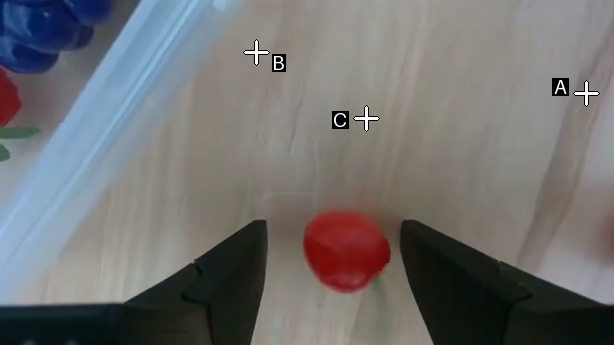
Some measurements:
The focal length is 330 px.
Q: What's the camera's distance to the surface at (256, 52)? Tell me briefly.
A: Somewhere near 10.7 cm.
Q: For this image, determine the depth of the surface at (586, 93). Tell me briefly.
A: Approximately 10.2 cm.
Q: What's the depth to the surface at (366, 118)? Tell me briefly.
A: Looks like 10.7 cm.
